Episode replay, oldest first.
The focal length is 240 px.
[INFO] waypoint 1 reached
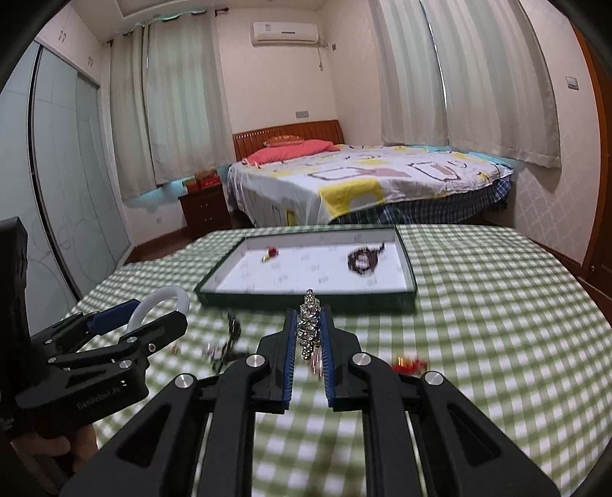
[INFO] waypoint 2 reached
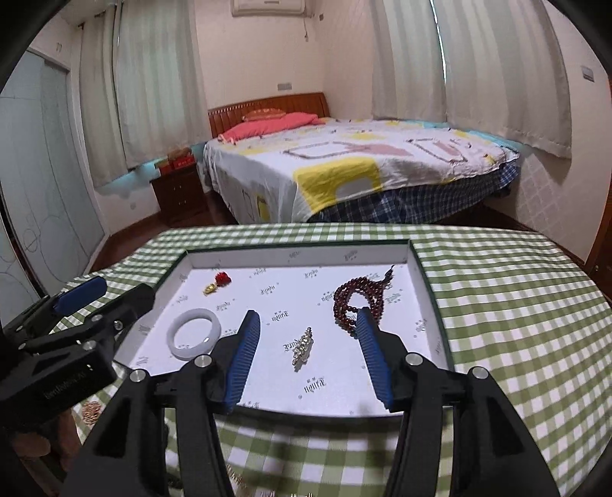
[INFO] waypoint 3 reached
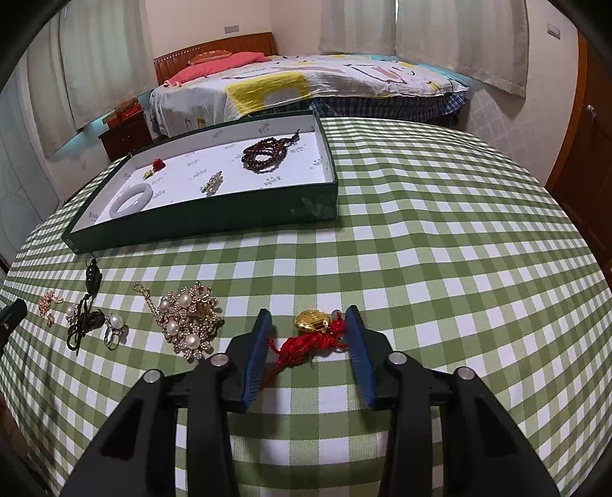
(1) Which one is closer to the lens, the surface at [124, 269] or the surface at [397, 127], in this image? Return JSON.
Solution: {"result": "surface at [124, 269]"}
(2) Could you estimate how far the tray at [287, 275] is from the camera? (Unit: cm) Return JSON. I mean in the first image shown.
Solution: {"result_cm": 42}
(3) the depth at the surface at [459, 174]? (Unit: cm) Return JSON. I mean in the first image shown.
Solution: {"result_cm": 96}
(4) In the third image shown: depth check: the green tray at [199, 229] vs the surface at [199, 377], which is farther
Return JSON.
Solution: {"result": "green tray at [199, 229]"}
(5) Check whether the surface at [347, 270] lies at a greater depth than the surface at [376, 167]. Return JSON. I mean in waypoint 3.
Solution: {"result": false}
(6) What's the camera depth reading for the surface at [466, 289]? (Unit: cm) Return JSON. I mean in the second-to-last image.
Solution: {"result_cm": 24}
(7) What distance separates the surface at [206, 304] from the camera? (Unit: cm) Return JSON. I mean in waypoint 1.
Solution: {"result_cm": 35}
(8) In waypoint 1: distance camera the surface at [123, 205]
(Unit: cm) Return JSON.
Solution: {"result_cm": 200}
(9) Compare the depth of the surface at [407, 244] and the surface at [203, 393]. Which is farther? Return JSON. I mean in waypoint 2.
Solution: {"result": "surface at [407, 244]"}
